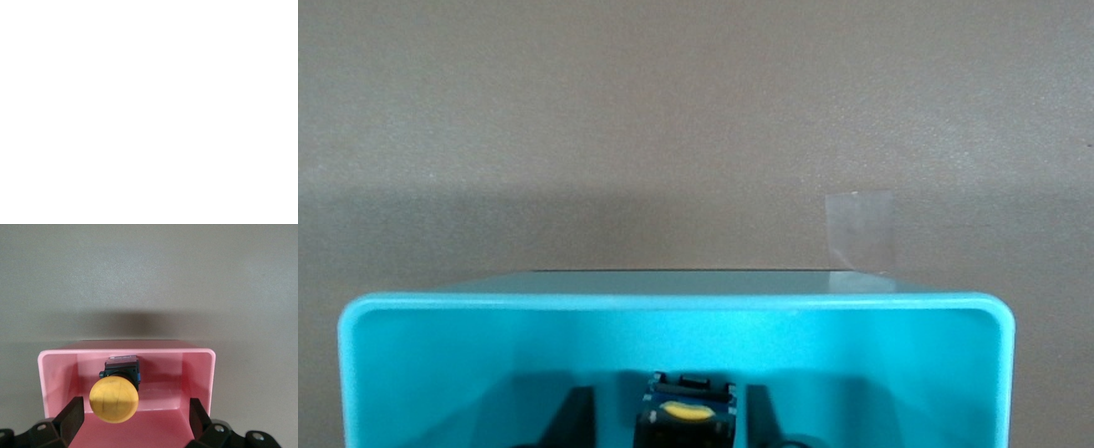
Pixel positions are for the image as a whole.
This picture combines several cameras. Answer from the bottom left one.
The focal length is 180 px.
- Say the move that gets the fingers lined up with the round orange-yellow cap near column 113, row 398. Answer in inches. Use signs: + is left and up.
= [0.7, 0.7]
